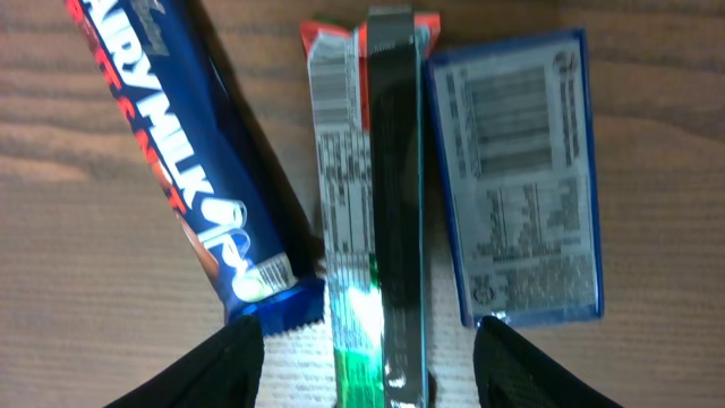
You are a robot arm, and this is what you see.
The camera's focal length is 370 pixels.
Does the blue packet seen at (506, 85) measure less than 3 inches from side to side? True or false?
true
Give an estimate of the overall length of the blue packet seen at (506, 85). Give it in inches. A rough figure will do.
Around 3 inches, longest side.
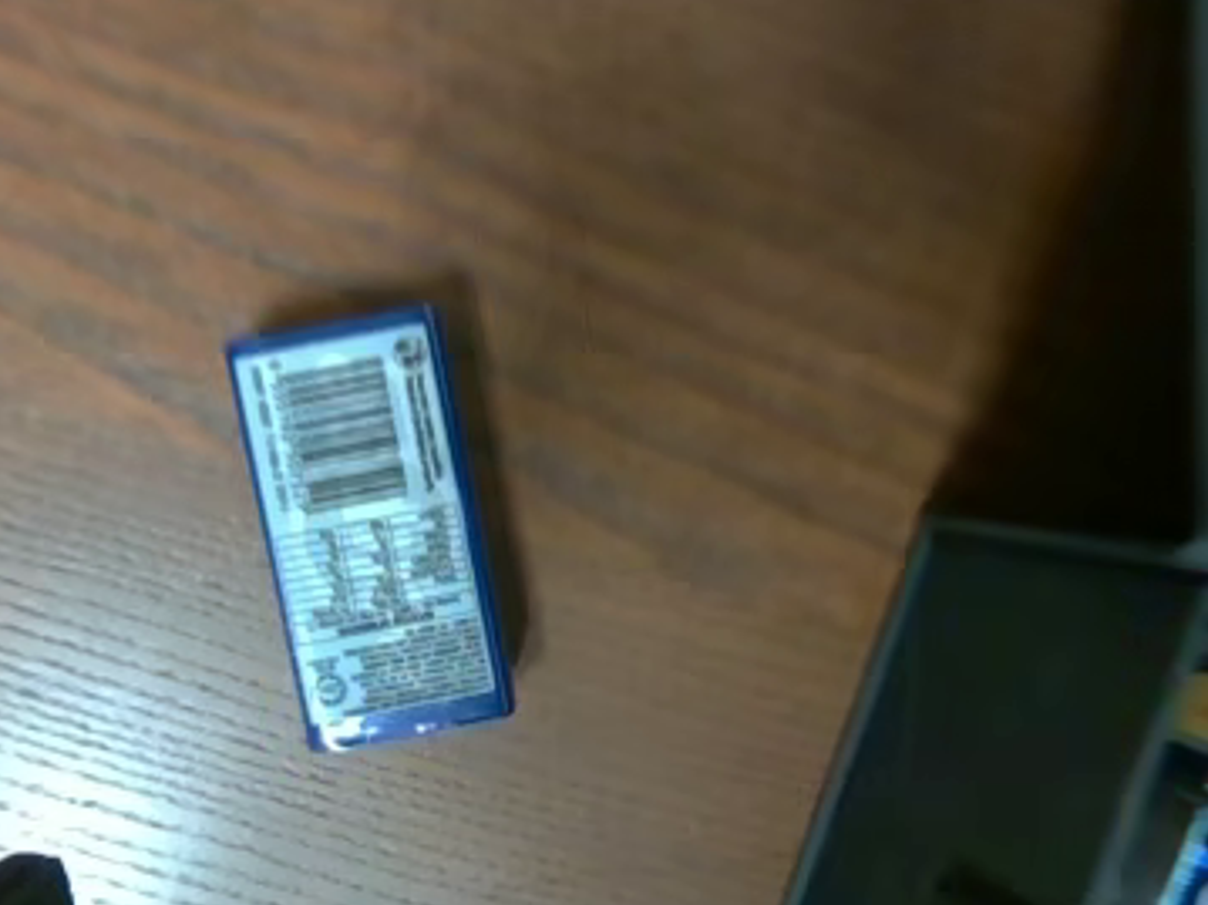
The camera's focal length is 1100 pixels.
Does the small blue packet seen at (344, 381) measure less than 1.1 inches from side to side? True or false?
false
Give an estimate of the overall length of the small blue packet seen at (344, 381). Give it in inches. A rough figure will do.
Around 3 inches, longest side.
